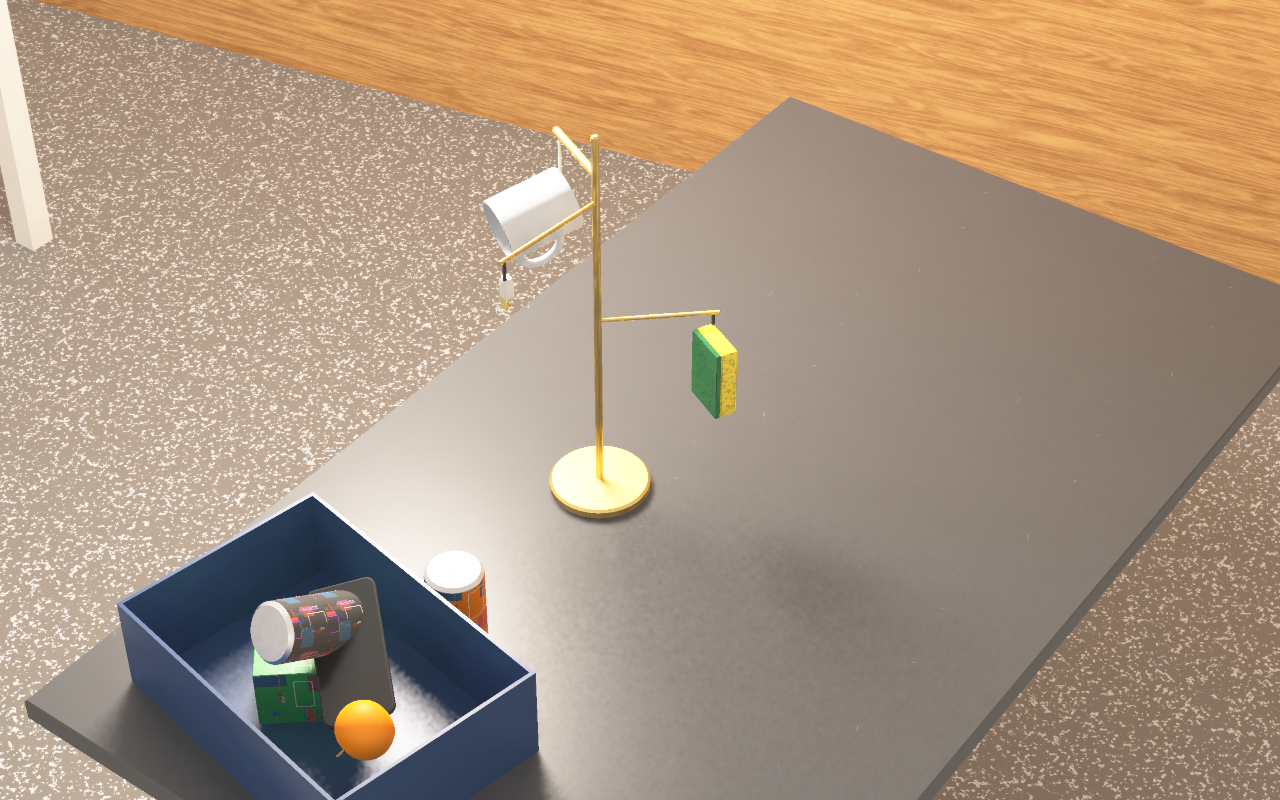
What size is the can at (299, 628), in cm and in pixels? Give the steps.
Actual span ≈ 11.5 cm
Edges: (251, 636), (360, 619)
Span in the image = √((360 − 251)² + (636 − 619)²) = 110 px
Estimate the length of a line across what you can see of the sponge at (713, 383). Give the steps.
Actual span ≈ 10.3 cm
Edges: (713, 416), (715, 326)
Span in the image = √((715 − 713)² + (416 − 326)²) = 90 px
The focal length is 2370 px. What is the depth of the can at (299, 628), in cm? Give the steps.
Distance from the camera = focal length × actual span ÷ span in the image = 2370 × 11.5 ÷ 110 = 247.8 cm
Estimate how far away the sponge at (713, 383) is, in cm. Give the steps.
Distance from the camera = focal length × actual span ÷ span in the image = 2370 × 10.3 ÷ 90 = 271.2 cm
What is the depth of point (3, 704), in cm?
373.0
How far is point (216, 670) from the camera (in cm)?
260.6
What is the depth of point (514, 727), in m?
2.464
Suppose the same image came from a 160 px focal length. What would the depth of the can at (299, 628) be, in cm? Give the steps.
Distance from the camera = focal length × actual span ÷ span in the image = 160 × 11.5 ÷ 110 = 16.7 cm
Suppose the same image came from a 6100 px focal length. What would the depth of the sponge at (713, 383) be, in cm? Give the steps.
Distance from the camera = focal length × actual span ÷ span in the image = 6100 × 10.3 ÷ 90 = 698.1 cm
